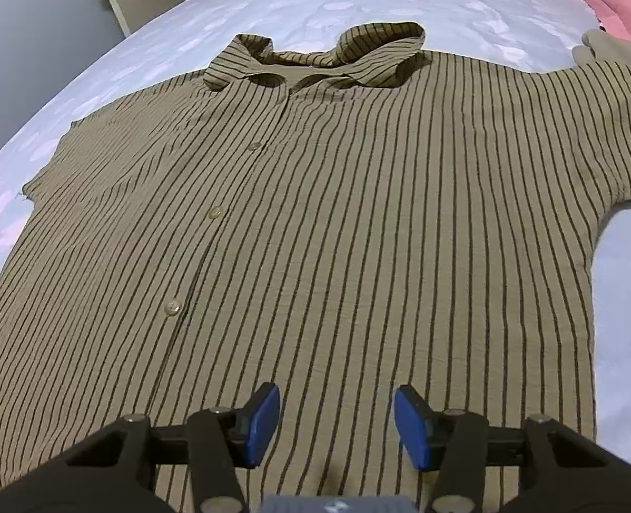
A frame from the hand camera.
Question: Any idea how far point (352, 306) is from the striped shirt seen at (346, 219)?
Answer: 8.0 centimeters

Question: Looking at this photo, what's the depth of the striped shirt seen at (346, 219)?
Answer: 31.0 centimeters

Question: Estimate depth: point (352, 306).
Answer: 26.0 centimeters

